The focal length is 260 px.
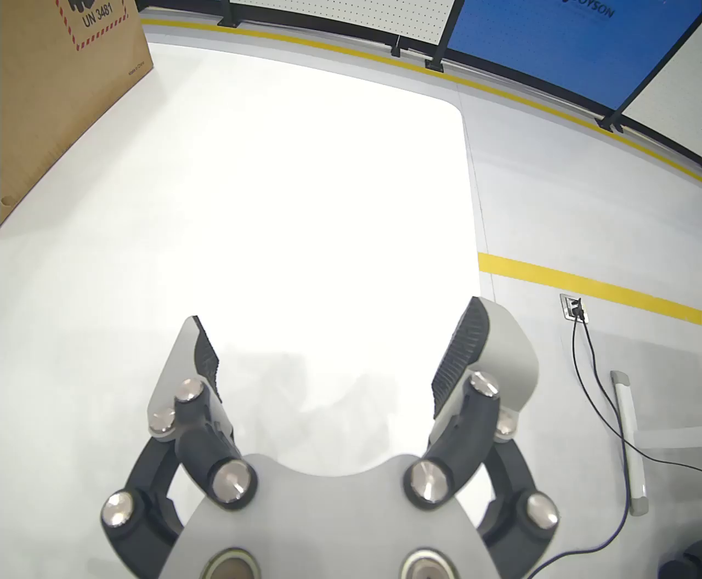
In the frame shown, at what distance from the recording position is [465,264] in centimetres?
25.3

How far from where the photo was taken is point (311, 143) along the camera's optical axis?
0.986 ft

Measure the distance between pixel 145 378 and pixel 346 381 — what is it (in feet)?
0.455

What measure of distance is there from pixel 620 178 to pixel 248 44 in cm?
267.2

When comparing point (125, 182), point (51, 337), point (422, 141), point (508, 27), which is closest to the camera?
point (51, 337)

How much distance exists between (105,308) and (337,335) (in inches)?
7.00

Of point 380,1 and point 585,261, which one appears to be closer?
point 585,261

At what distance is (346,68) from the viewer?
5.571 ft

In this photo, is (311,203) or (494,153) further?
(494,153)

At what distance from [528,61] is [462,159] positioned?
2400mm

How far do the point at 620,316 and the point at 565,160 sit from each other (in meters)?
1.089

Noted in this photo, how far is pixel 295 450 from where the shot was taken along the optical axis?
17.2 cm

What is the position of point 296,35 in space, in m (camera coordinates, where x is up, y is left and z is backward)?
(1.844, 0.328, -1.810)

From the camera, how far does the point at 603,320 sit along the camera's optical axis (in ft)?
3.565

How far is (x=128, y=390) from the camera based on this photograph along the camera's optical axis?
6.89 inches

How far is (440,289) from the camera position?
237 mm

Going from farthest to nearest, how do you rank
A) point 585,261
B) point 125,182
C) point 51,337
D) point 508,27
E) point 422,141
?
1. point 508,27
2. point 585,261
3. point 422,141
4. point 125,182
5. point 51,337

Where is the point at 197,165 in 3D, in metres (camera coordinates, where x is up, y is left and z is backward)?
(0.126, 0.150, -0.268)

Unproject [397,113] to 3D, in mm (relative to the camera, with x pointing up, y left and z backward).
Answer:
(237, -75, -349)

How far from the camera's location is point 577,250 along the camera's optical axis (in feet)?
4.115

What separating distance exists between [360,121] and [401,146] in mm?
63

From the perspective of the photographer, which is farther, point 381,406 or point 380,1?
point 380,1

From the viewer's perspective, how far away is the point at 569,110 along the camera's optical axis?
190.9 centimetres
